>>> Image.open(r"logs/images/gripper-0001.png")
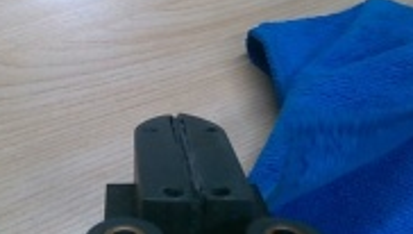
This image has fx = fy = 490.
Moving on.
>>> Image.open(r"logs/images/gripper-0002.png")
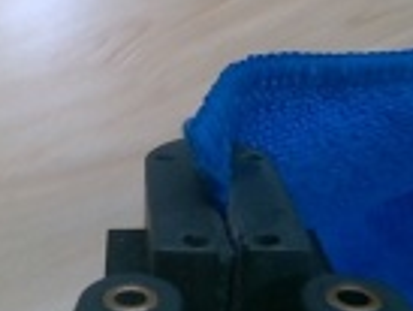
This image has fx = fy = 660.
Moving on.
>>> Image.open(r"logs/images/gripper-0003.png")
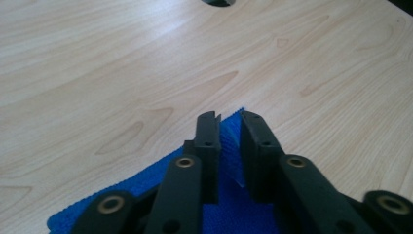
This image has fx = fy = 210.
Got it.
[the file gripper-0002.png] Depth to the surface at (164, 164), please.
About 113mm.

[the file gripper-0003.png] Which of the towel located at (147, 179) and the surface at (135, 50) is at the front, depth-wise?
the towel located at (147, 179)

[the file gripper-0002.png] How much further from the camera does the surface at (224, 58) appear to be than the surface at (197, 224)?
I'd say 247mm.

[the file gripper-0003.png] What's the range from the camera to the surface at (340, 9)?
Close to 287mm.

